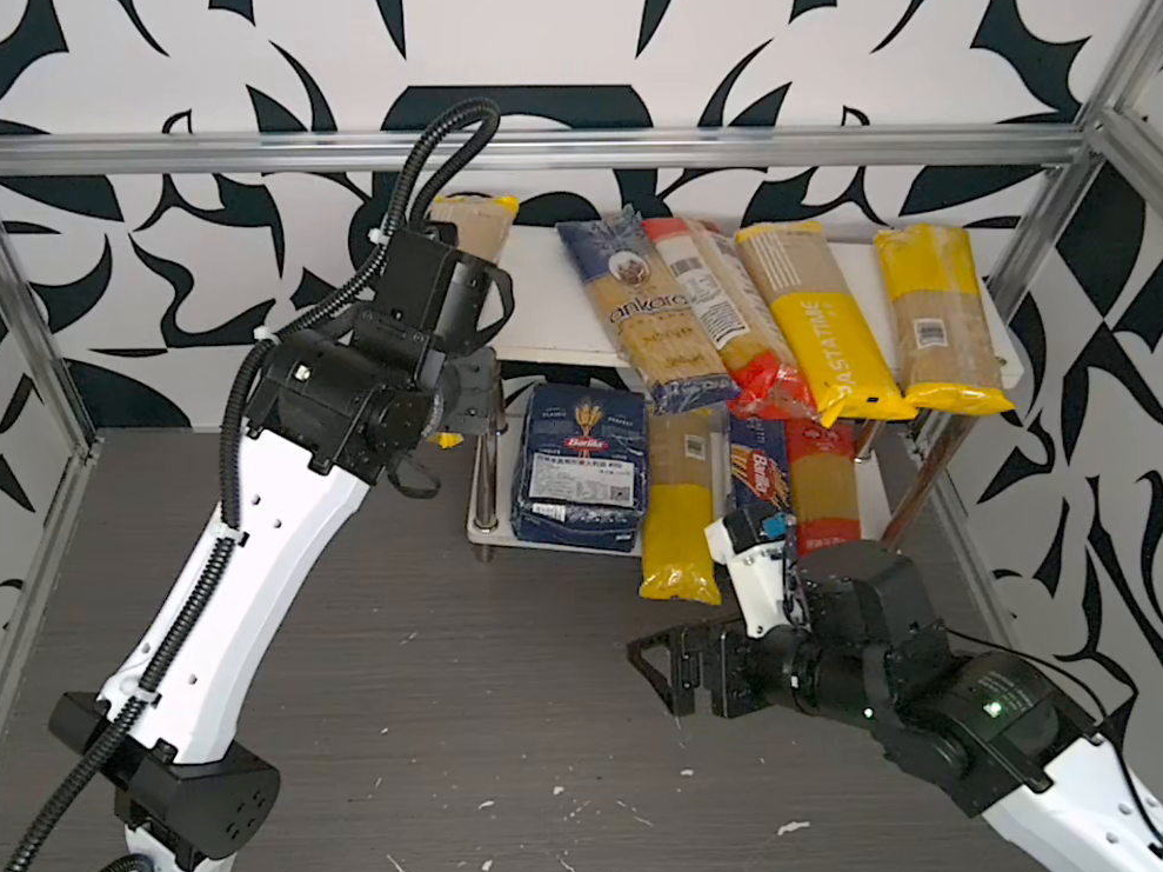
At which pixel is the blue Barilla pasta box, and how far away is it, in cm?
(581, 477), 101.7 cm
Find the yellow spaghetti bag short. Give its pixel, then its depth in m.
(946, 355), 0.771 m
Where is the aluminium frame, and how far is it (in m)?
(1077, 145), 0.938 m
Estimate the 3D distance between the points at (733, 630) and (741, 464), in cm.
48.6
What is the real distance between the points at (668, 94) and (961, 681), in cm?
68.5
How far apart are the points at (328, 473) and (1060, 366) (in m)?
0.935
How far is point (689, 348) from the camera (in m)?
0.776
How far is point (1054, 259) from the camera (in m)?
1.022
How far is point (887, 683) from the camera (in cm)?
52.7
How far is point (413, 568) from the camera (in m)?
1.130
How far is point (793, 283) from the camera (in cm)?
84.1
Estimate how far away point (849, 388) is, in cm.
74.3
